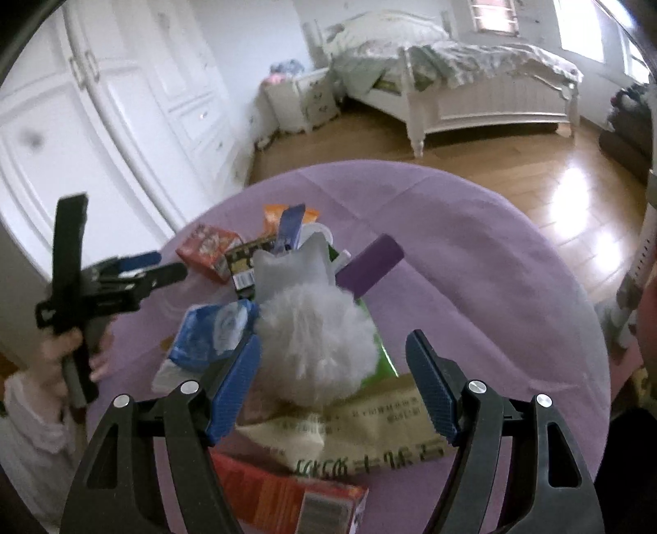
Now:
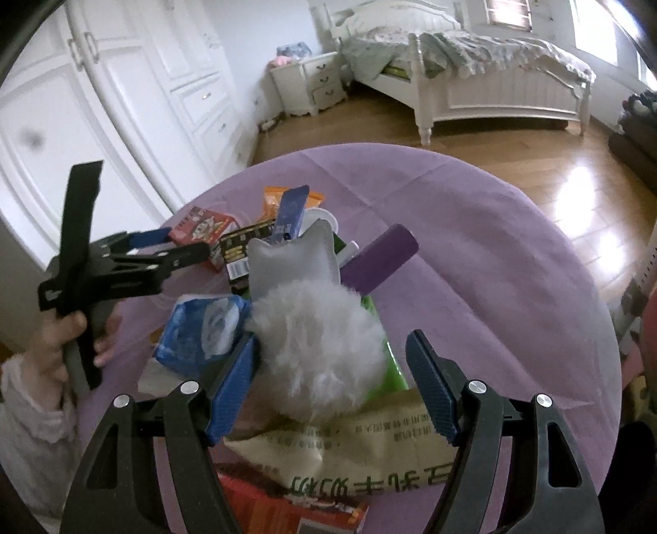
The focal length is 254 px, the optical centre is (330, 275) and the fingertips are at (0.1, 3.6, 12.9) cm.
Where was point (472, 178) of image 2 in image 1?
[456, 188]
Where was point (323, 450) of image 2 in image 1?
[325, 435]
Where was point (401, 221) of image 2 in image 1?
[389, 231]
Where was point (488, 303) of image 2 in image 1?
[471, 300]
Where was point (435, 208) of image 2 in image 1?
[422, 218]
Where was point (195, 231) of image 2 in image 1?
[201, 247]
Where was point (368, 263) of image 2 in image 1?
[360, 269]
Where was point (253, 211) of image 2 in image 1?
[255, 227]
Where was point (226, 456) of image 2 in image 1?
[236, 440]
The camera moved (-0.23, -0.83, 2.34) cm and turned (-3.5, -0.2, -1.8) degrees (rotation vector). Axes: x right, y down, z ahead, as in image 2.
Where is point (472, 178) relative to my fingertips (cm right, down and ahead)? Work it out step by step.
Match in image 1: (456, 188)
Lens distortion: too large to triangulate
Estimated depth ~ 23.3 cm
Right of the camera ~ 15.7 cm
Down from the camera ~ -10.7 cm
Offset = (right, down, depth) - fingertips = (15.7, -10.7, 23.3) - (0.1, 3.6, 12.9) = (15.6, -14.3, 10.4) cm
Would closing now pinch that exact spot? no
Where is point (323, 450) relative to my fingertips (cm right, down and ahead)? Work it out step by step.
Match in image 1: (325, 435)
Lens distortion: too large to triangulate
Estimated depth ~ 11.8 cm
Right of the camera ~ -0.4 cm
Down from the camera ~ 9.8 cm
Offset = (right, down, depth) - fingertips = (-0.4, 9.8, 11.8) - (0.1, 3.6, 12.9) = (-0.5, 6.2, -1.1) cm
Would closing now pinch that exact spot? no
